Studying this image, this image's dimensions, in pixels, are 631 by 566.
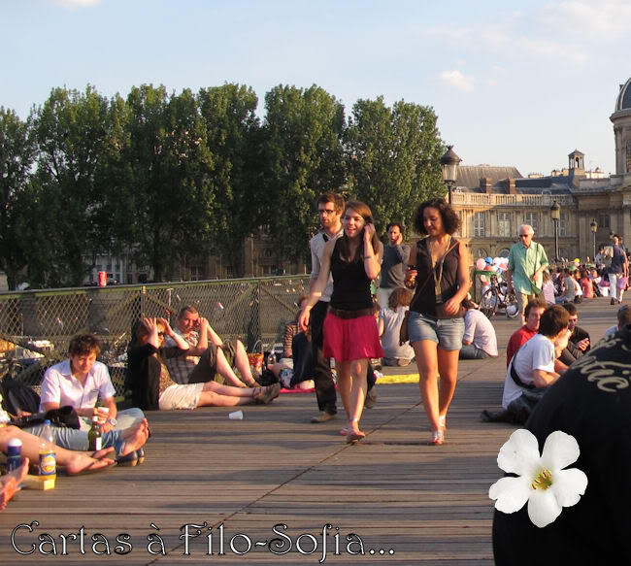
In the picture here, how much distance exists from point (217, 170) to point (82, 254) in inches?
388

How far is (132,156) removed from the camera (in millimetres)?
62438

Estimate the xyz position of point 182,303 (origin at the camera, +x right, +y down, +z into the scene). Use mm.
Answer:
(-1664, 254, 13117)

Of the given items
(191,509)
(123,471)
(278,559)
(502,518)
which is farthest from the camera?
(123,471)

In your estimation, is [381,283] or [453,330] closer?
[453,330]

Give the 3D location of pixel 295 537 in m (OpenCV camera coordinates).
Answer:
(-0.10, 1.30, 5.39)

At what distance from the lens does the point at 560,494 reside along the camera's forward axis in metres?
1.97

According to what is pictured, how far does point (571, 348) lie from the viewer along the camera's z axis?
1077 centimetres

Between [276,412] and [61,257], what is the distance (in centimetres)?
5064

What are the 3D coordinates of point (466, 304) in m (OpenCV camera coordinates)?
(1.96, 0.28, 13.70)

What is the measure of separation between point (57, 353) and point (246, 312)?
14.7 ft

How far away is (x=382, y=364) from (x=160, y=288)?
13.6ft

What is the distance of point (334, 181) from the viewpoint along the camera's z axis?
69.2 meters

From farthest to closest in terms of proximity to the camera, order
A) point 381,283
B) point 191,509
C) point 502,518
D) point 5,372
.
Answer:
point 381,283 → point 5,372 → point 191,509 → point 502,518

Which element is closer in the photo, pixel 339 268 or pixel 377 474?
pixel 377 474

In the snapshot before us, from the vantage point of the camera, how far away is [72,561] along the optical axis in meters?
5.08

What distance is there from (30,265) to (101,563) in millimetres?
56219

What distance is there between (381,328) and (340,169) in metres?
54.9

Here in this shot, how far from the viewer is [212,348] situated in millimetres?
11477

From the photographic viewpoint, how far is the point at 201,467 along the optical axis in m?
7.55

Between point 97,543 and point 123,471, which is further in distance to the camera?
point 123,471

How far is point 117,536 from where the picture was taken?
5.50 meters

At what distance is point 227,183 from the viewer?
6397 cm
